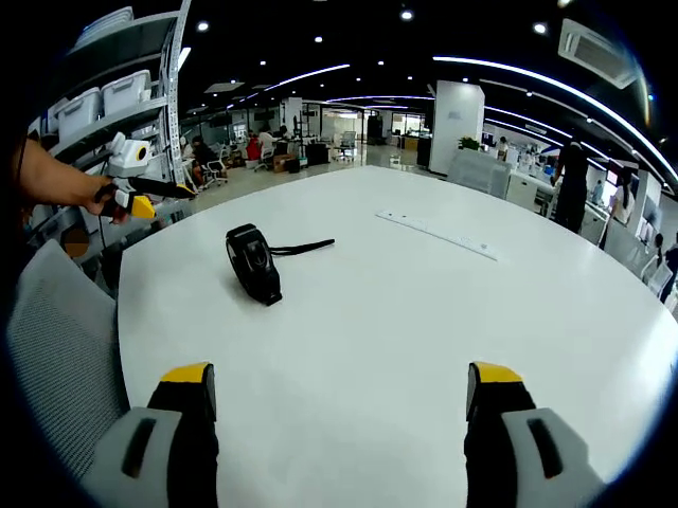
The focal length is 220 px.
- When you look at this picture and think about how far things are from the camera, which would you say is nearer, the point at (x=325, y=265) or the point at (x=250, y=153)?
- the point at (x=325, y=265)
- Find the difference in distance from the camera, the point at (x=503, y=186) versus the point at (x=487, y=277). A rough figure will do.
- about 843mm
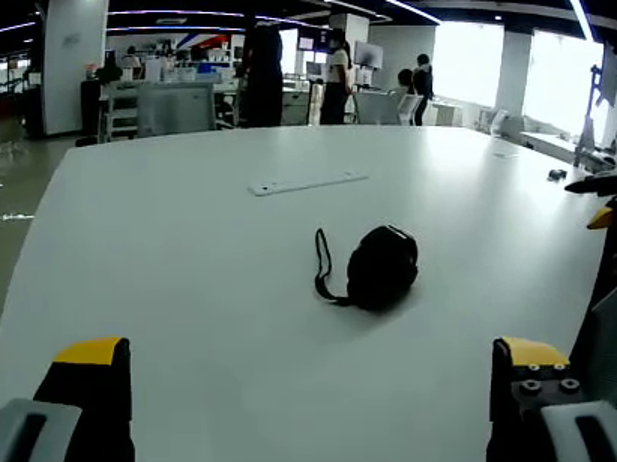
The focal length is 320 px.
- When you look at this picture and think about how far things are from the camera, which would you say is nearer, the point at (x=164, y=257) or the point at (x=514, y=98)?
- the point at (x=164, y=257)
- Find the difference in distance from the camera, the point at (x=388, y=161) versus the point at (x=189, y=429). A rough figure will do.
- about 726mm
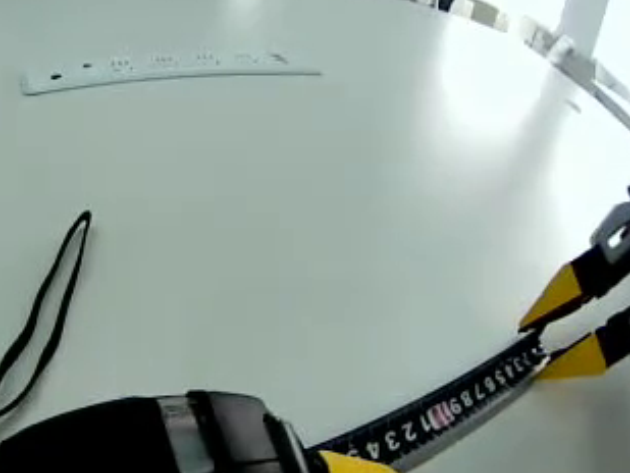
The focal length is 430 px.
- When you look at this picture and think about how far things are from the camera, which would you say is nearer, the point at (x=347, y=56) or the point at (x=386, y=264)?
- the point at (x=386, y=264)
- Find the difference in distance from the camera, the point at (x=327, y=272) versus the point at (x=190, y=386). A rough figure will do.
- about 71mm
